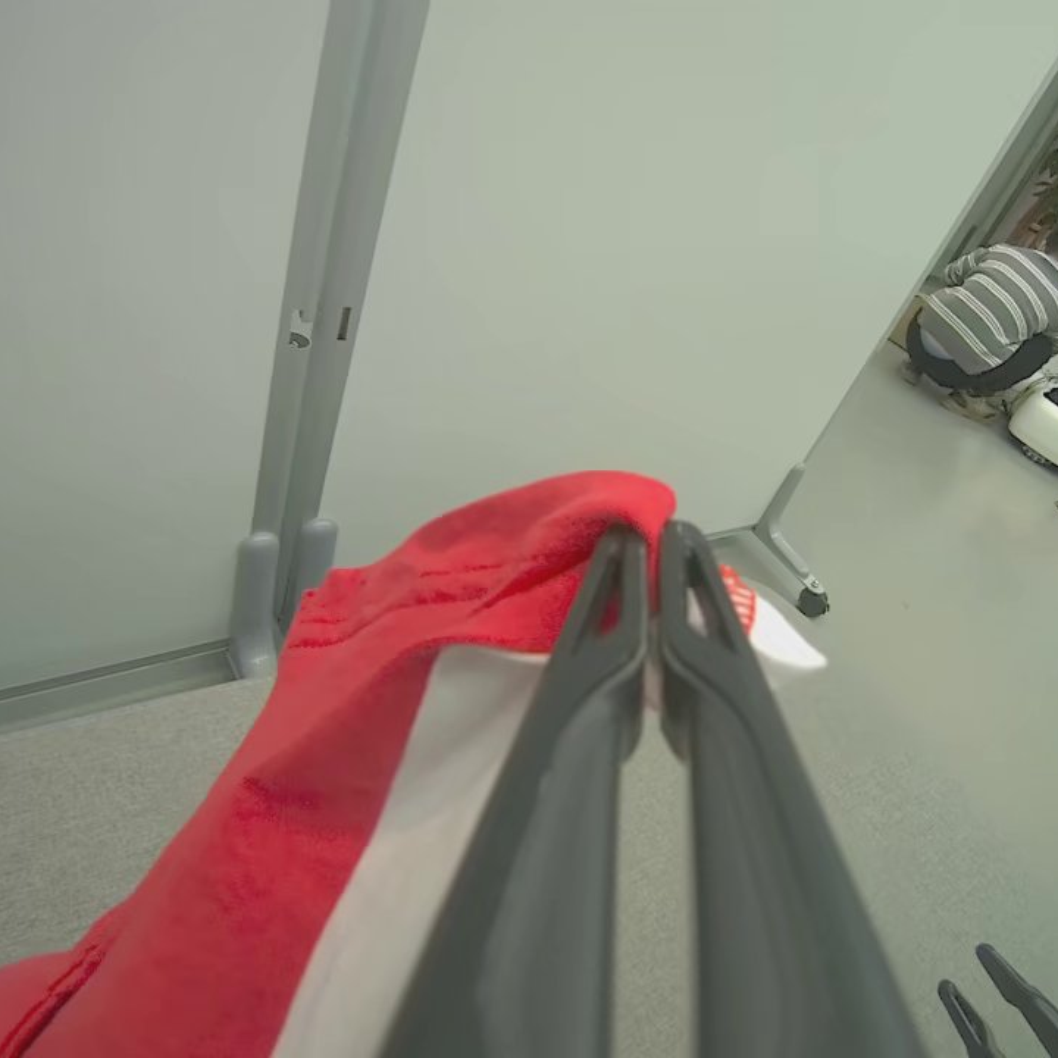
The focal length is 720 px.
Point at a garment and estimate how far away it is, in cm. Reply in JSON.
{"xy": [1005, 299], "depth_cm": 240.6}
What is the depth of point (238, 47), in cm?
46.5
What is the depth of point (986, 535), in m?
2.009
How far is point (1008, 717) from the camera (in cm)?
135.9
